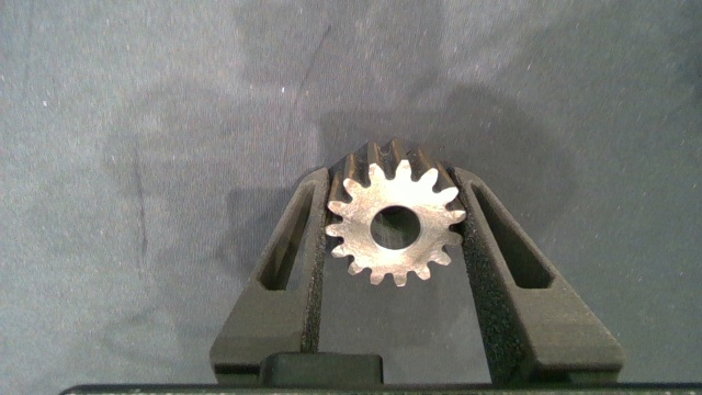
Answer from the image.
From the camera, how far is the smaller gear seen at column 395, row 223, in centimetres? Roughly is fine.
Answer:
About 12cm from the camera.
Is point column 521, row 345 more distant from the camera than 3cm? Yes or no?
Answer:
yes
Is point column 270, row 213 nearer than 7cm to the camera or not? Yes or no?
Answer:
no
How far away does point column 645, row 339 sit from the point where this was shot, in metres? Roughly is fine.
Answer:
About 0.15m.
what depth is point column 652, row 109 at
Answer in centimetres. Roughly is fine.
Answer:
Roughly 11cm from the viewpoint.
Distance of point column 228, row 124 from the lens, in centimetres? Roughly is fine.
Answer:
12cm from the camera.
